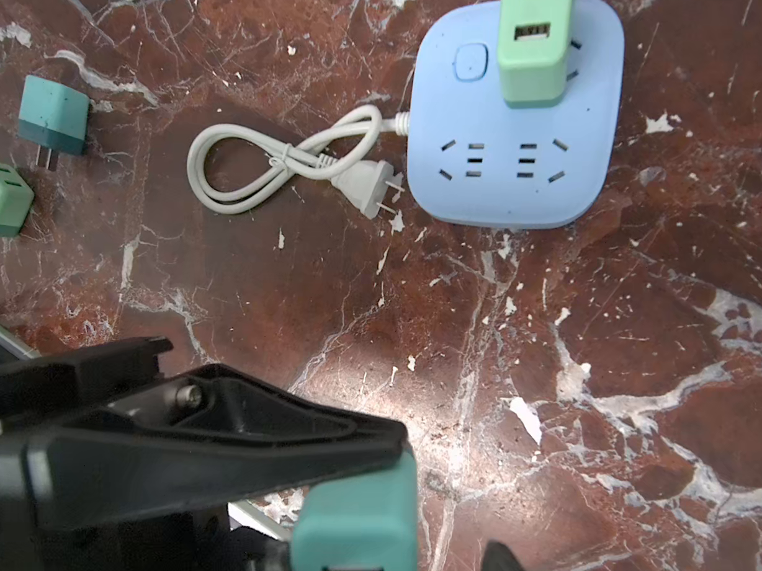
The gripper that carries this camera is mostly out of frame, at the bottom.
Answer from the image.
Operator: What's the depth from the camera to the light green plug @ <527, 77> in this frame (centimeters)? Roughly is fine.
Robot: 17 centimetres
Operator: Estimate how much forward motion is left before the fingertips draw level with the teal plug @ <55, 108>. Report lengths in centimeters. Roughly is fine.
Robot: 29 centimetres
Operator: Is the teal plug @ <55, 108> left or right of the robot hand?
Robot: left
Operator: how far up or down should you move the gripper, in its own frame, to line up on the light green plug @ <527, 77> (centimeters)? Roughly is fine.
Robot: up: 9 centimetres
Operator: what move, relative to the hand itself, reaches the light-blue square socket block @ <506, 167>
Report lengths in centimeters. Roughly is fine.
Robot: right: 6 centimetres, then up: 6 centimetres, then forward: 16 centimetres
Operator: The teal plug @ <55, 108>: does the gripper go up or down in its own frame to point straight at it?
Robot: up
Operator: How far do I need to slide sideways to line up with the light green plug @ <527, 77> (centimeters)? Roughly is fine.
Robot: right: 6 centimetres
